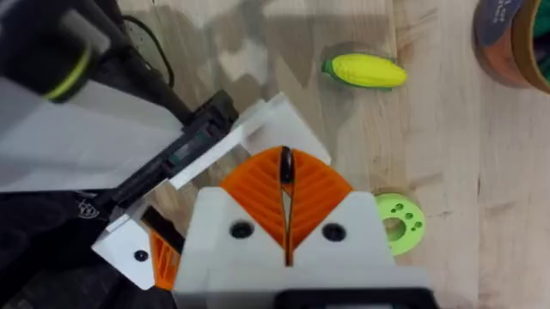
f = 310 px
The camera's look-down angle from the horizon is 69°.
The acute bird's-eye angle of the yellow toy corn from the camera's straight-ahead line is 86°.
